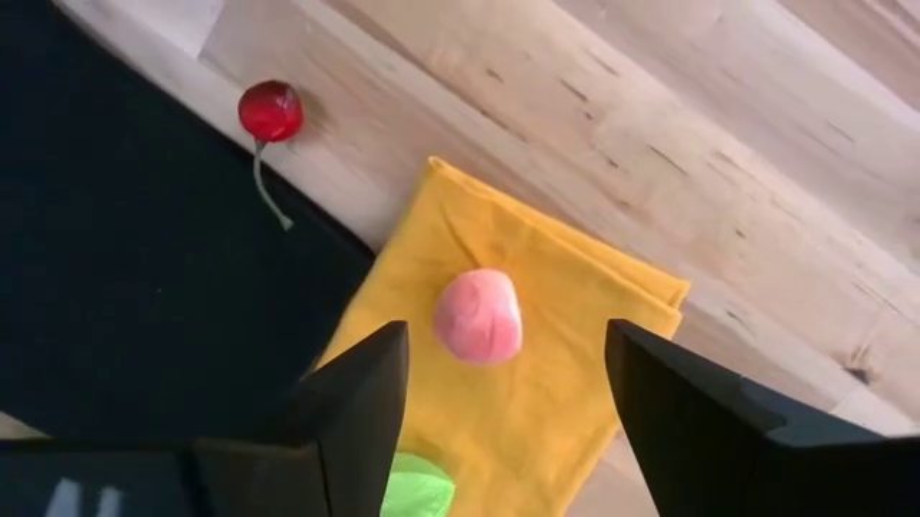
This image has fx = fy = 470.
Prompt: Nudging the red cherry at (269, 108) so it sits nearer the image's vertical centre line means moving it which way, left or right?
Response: right

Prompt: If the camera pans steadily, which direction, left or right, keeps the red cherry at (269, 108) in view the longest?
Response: left

